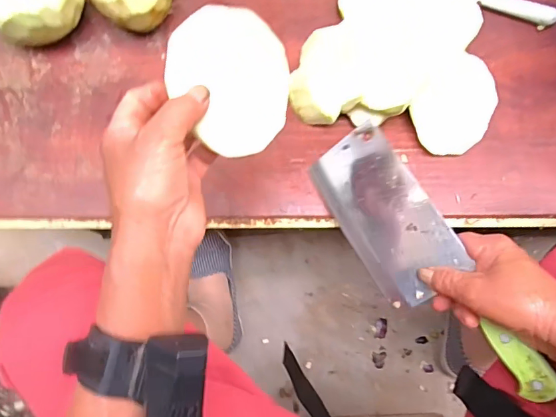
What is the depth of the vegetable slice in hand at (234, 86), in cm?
29.7
